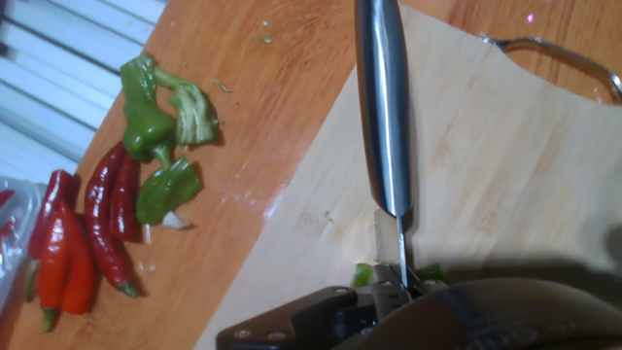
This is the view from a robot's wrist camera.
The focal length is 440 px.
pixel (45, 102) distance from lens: 0.338 m.
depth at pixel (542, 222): 0.270 m.
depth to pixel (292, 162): 0.309 m.
